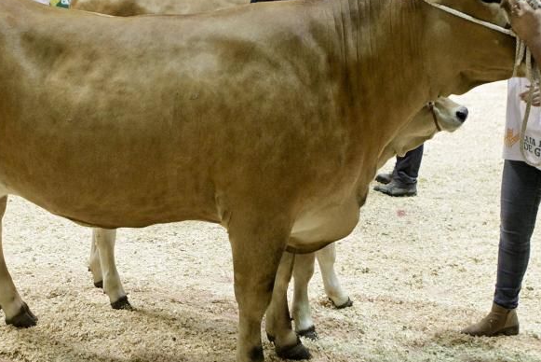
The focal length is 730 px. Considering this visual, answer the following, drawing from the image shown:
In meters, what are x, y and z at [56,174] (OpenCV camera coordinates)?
(-0.95, -0.03, 3.24)

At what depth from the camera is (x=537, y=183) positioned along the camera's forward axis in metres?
3.79

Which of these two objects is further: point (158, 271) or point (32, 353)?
point (158, 271)

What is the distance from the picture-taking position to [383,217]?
6.30 meters

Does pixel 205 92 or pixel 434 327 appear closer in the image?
pixel 205 92

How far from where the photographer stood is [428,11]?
10.2 ft

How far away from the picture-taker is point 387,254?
17.9 ft

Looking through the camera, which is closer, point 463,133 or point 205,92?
point 205,92

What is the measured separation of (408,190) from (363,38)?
3.90 metres

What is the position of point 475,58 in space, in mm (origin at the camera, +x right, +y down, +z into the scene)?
(872, -522, 3084)

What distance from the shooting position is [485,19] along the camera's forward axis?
3.00 meters

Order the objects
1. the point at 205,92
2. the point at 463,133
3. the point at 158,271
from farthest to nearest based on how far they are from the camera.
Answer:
the point at 463,133 > the point at 158,271 > the point at 205,92

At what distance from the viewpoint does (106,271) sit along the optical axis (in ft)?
14.2

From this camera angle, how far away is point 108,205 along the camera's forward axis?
3268 millimetres

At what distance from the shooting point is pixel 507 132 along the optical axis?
3870 mm

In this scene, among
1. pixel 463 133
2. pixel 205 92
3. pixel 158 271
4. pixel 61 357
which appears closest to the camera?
pixel 205 92

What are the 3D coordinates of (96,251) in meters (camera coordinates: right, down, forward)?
(-1.10, 0.44, 4.63)

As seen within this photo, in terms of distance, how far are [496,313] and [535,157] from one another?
100 cm

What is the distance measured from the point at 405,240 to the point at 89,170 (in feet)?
10.5

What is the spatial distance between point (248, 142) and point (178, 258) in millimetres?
2380

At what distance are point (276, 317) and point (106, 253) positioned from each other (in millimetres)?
1163

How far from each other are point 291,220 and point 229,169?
14.1 inches

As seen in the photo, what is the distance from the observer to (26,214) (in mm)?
6208
